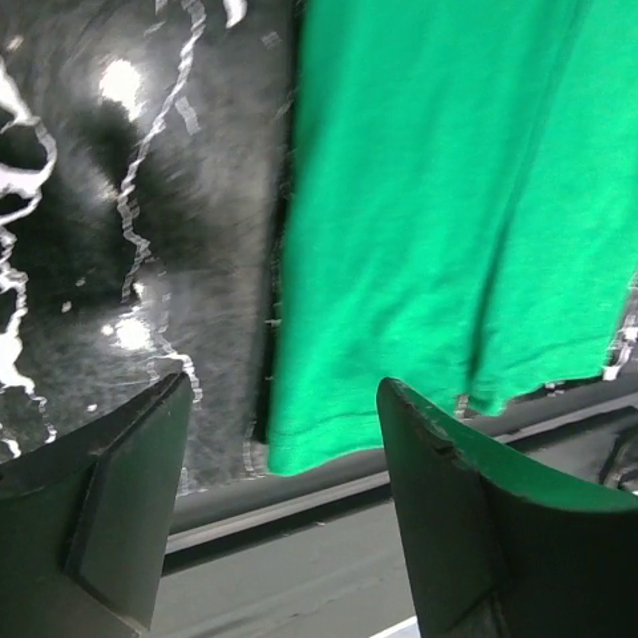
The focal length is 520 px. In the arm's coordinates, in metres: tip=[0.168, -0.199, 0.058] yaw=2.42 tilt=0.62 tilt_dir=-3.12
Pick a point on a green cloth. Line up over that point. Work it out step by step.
Green cloth: pixel (488, 145)
Where the gripper would land: (221, 322)
Error right in the picture ≈ 0.109 m
Error up in the picture ≈ 0.057 m
Picture right, in the arm's axes = (cos(yaw), sin(yaw)) = (cos(2.42), sin(2.42)) = (-0.751, 0.661)
Picture up, in the arm's axes = (-sin(yaw), cos(yaw)) = (-0.661, -0.751)
Move = error right × picture right + error up × picture up = 0.109 × (-0.751, 0.661) + 0.057 × (-0.661, -0.751) = (-0.120, 0.029) m
New position = tip + move = (0.168, -0.199) + (-0.120, 0.029) = (0.048, -0.170) m
Length of the move = √((-0.120)² + 0.029²) = 0.123 m
Already lined up (within 0.02 m)? 0.123 ≥ 0.02, so no
